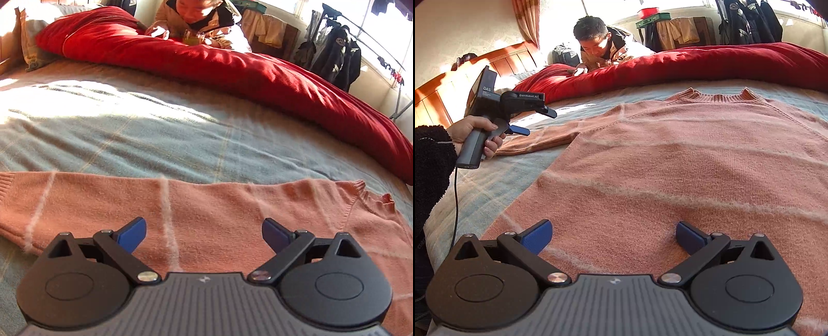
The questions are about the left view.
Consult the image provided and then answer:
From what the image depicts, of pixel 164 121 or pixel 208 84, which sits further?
pixel 208 84

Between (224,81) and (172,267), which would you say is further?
(224,81)

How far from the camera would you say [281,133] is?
0.390 metres

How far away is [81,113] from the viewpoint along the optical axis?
0.279m

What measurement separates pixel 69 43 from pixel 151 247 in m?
0.722

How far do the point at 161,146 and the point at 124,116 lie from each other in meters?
0.104

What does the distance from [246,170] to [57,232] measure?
0.816ft

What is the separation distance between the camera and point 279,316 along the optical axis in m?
0.041

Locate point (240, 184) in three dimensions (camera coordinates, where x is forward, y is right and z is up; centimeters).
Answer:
(24.3, 4.6, -1.3)

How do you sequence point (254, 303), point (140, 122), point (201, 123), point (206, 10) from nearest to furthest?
1. point (254, 303)
2. point (140, 122)
3. point (201, 123)
4. point (206, 10)

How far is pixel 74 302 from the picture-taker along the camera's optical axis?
0.040 m

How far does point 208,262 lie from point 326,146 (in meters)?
0.429

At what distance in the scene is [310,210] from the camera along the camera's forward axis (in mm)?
237

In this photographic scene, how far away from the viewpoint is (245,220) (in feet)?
0.677

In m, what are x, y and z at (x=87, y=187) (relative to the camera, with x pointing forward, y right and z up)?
(0.180, -0.126, -0.015)

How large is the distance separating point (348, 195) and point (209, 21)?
77.7cm

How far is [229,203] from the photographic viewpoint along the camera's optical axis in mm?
218

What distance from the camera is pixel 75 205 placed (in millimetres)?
163

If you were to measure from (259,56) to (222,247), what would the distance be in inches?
24.57

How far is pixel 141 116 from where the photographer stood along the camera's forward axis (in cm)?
31.2

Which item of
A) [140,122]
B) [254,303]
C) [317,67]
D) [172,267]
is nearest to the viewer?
[254,303]

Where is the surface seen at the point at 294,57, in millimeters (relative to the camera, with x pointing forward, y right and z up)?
(1441, 858, 1106)

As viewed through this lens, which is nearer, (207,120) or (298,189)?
(298,189)
